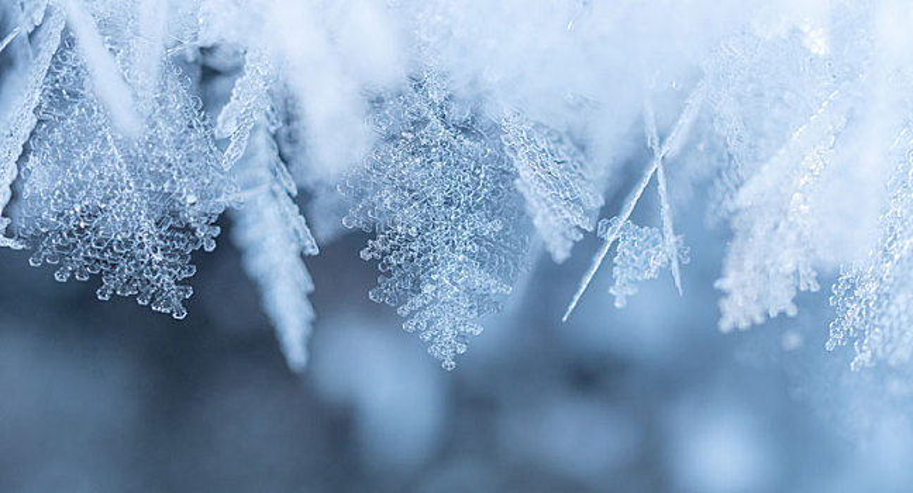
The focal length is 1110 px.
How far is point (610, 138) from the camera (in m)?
0.056
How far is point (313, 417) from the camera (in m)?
0.063
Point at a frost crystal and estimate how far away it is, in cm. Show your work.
Location: (438, 216)
Opposite edges: (419, 80), (452, 365)
Size in the image = √((452 − 419)² + (365 − 80)²) = 287 px
Real size ≈ 1.4 cm
Distance = focal length × real size / size in the image = 1110 × 1.4 / 287 = 5.4 cm
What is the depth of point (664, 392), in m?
0.064
